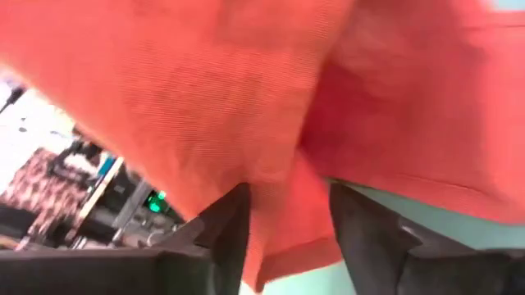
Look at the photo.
Check whether the end effector's approach axis comes within 2.5 cm of the cloth seen at <194, 82>. Answer: No
